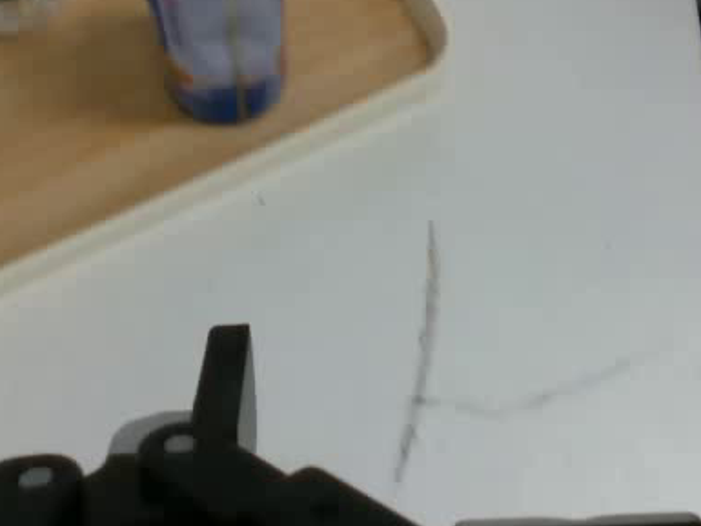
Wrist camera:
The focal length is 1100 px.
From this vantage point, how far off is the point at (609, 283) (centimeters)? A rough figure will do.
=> The point at (609, 283) sits about 46 cm away.
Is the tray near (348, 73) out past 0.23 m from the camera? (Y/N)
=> Y
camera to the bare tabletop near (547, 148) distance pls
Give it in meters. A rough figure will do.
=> Estimated at 0.48 m.
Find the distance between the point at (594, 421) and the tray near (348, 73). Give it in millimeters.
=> Best guess: 179 mm.
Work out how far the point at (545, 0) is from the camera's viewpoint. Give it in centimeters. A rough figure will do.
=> I'd say 50 cm.
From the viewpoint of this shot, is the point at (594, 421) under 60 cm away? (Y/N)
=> Y
